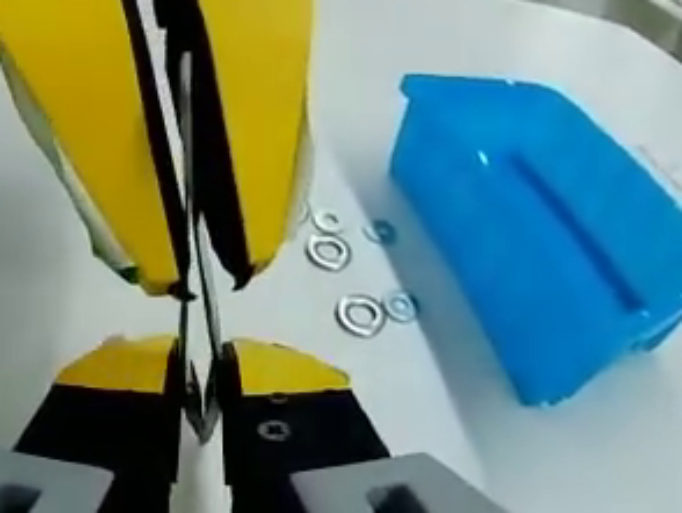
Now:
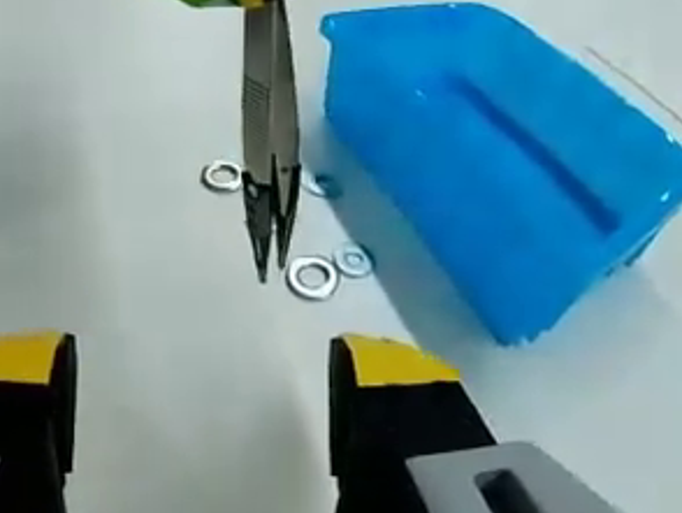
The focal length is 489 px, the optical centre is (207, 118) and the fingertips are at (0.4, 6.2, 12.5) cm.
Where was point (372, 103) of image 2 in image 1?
[437, 163]
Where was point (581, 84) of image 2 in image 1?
[629, 175]
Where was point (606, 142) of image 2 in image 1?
[644, 233]
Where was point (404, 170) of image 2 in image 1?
[459, 230]
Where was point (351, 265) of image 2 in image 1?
[397, 310]
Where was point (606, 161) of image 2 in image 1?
[641, 250]
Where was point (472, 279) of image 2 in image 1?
[505, 339]
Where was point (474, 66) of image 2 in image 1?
[534, 144]
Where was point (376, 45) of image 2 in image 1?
[449, 110]
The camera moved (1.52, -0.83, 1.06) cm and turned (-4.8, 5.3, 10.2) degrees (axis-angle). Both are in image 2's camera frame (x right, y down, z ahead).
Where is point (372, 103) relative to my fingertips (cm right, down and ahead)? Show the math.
Match in image 1: (437, 163)
Lens distortion: large, but it has little effect on this depth
Corrected for the turn = (437, 163) rotated by (4.8, -5.3, -10.2) degrees = (384, 85)
Disparity in y = 85 - 103 = -18 px
Pixels from centre = 85 - 118 = -33 px
Depth = (focal length · move down - pixels from centre · move ahead) / disparity = (489 · (-0.83) - (-33) · 1.06) / (-18) = (-405.87 - (-34.98)) / (-18) = -370.89 / (-18) = 20.6 cm
Right of the camera ≈ 7.2 cm
Down from the camera ≈ -0.7 cm
Offset = (right, down, depth) - fingertips = (7.2, -0.7, 20.6) - (0.4, 6.2, 12.5) = (6.8, -6.9, 8.1) cm
Between the fingers? no
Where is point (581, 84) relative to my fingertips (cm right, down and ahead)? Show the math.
Match in image 1: (629, 175)
Lens distortion: too large to triangulate
Estimated depth ≈ 19.4 cm
Right of the camera ≈ 18.8 cm
Down from the camera ≈ -1.7 cm
Offset = (right, down, depth) - fingertips = (18.8, -1.7, 19.4) - (0.4, 6.2, 12.5) = (18.4, -7.9, 6.9) cm
Between the fingers? no
